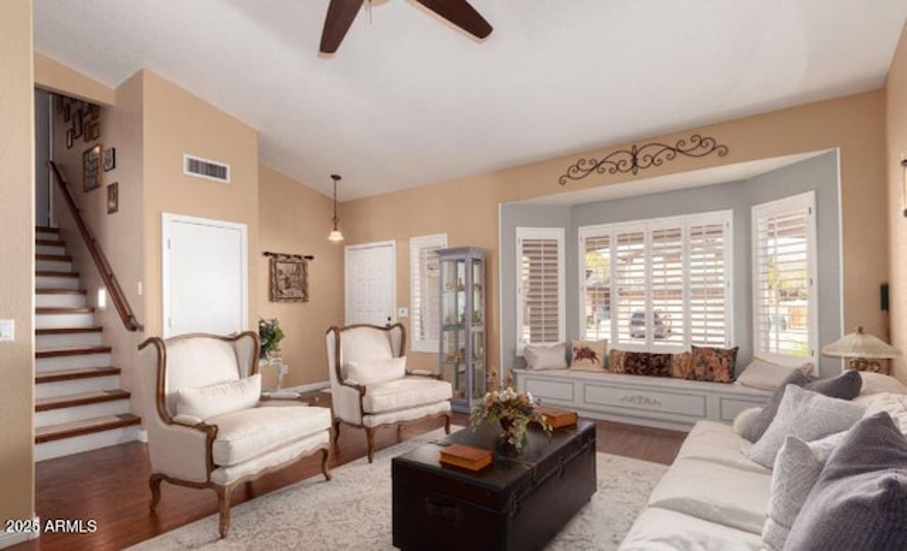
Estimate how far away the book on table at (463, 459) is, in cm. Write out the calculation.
Edge pixels: (439, 450), (492, 463)
Actual span ~ 27.4 cm
Apparent span = sqrt((492 - 439)**2 + (463 - 450)**2) = 55 px
Focal length ~ 470 px
Depth = focal length * actual span / apparent span = 470 * 27.4 / 55 = 234.1 cm
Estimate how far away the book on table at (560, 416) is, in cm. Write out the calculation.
Edge pixels: (536, 410), (578, 418)
Actual span ~ 28.6 cm
Apparent span = sqrt((578 - 536)**2 + (418 - 410)**2) = 43 px
Depth = focal length * actual span / apparent span = 470 * 28.6 / 43 = 312.6 cm
